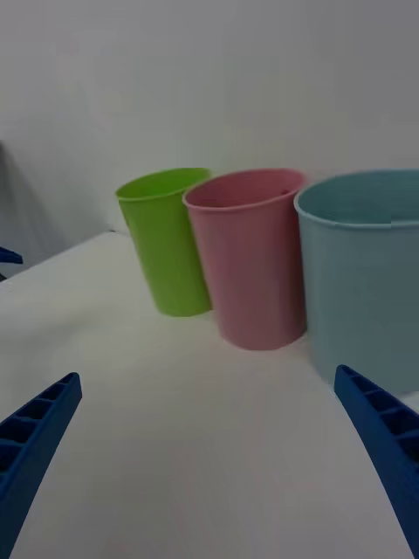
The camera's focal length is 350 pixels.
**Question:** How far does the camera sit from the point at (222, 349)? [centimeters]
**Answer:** Roughly 51.9 centimeters

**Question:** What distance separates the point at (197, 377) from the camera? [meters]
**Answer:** Roughly 0.480 meters

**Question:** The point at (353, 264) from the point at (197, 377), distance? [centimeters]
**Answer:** Roughly 26.8 centimeters

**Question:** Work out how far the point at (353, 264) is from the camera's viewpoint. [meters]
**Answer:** Roughly 0.314 meters

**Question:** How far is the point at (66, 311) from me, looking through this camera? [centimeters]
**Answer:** Roughly 70.9 centimeters

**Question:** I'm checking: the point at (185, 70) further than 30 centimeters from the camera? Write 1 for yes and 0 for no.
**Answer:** 1

